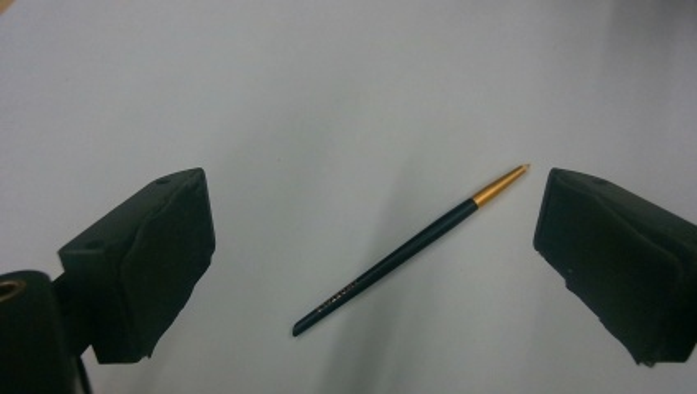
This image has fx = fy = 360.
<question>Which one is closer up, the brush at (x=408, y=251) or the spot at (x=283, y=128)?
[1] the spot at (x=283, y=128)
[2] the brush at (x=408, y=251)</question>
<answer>[2] the brush at (x=408, y=251)</answer>
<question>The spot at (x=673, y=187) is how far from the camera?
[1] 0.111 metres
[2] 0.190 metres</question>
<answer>[2] 0.190 metres</answer>
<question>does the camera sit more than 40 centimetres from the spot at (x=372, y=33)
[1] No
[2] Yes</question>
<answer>[1] No</answer>
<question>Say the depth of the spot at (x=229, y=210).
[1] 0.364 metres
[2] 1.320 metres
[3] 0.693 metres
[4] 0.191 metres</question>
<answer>[4] 0.191 metres</answer>
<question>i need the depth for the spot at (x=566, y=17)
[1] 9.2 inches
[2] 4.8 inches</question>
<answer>[1] 9.2 inches</answer>
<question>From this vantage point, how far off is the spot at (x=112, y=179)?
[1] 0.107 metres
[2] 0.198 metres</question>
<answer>[2] 0.198 metres</answer>
